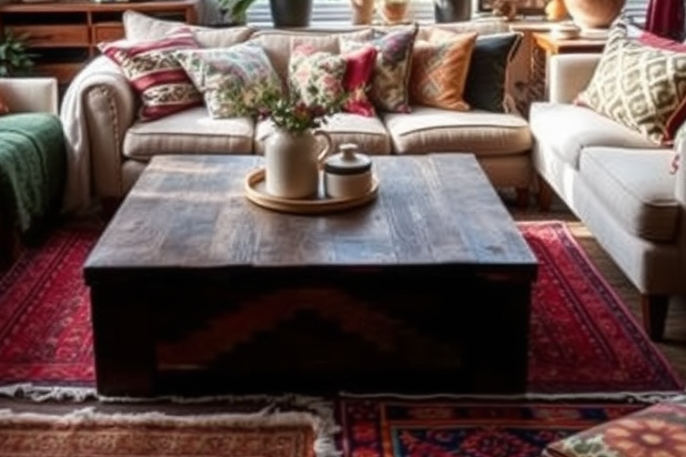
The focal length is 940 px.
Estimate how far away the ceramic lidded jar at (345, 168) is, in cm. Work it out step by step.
Edges: (347, 144), (347, 200)
Real size ~ 17.4 cm
Size in the image = 200 - 144 = 56 px
Depth = focal length * real size / size in the image = 940 * 17.4 / 56 = 292.1 cm
